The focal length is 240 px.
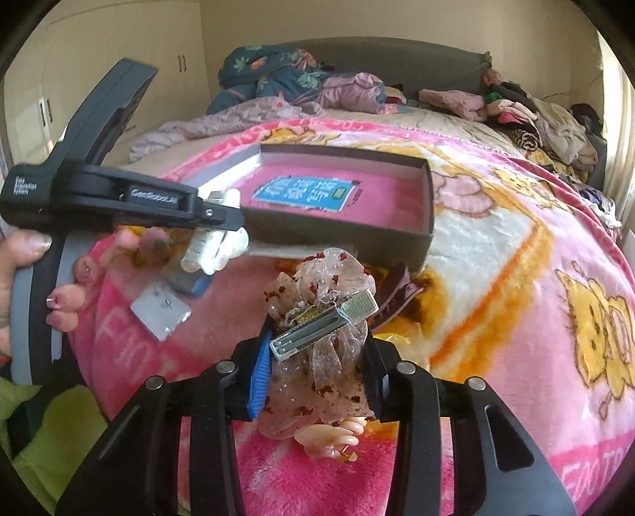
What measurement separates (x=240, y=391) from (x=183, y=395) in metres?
0.02

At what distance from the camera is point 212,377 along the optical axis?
6.8 cm

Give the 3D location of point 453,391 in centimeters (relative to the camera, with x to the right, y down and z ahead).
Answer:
(4.7, 4.4, 6.4)

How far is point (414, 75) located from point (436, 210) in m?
1.88

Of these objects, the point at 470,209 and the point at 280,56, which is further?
the point at 280,56

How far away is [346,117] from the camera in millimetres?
937

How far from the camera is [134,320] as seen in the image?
178mm

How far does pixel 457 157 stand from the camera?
1.532 feet

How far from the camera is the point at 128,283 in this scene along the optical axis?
0.690ft

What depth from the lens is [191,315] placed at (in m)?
0.18

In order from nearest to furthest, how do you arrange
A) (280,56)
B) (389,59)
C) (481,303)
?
(481,303) → (280,56) → (389,59)

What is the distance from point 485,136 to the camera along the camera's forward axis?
78.8 centimetres

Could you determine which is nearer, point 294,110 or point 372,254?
point 372,254

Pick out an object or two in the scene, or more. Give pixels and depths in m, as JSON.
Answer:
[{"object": "pink blanket", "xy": [516, 278], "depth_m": 0.178}, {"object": "sheer ribbon bow clip", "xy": [324, 330], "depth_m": 0.098}, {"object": "box", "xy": [345, 234], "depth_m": 0.196}, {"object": "peach-coloured clip", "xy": [333, 437], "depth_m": 0.104}, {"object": "dark clip", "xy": [397, 294], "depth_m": 0.159}]

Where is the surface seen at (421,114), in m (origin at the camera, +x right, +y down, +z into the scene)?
(0.597, -0.826, 1.101)

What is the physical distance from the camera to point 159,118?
1789 mm

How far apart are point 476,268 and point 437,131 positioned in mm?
810

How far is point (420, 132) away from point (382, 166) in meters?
0.44
